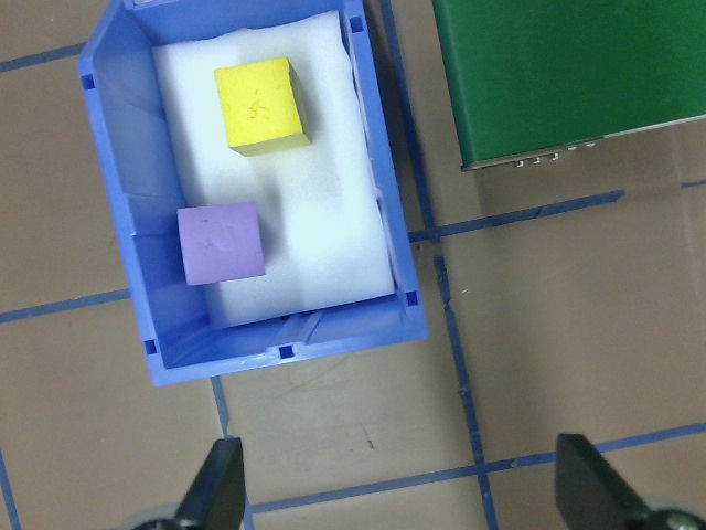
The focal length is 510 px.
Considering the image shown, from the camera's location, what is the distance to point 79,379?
20.31 inches

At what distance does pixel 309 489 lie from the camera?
20.25 inches

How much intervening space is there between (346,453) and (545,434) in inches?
7.72

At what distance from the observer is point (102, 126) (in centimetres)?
35.8

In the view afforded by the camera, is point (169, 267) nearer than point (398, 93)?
Yes

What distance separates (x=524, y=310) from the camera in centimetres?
49.2

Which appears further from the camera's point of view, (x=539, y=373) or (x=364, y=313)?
(x=539, y=373)

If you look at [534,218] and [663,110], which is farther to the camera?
[534,218]

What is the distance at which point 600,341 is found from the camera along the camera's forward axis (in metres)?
0.49

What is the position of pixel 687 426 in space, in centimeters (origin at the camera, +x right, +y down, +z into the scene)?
(32.0, 15.6, 49.3)

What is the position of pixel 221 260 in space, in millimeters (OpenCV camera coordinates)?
(-107, -4, 402)

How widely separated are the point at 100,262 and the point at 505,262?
0.40 meters

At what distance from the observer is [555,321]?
19.33 inches

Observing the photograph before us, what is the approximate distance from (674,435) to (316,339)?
1.232 ft

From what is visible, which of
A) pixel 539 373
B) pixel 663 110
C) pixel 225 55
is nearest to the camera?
pixel 663 110

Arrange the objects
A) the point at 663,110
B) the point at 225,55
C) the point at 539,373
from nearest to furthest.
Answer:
the point at 663,110
the point at 225,55
the point at 539,373

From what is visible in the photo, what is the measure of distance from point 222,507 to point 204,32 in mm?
440

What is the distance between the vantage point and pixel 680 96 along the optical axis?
1.326 ft

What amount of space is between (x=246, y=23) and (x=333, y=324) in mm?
277

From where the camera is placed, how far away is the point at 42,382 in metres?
0.52

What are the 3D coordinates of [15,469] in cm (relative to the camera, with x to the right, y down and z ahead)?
(-35.4, 21.2, 52.7)

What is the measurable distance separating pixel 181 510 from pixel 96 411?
0.48 m

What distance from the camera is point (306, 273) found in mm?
464
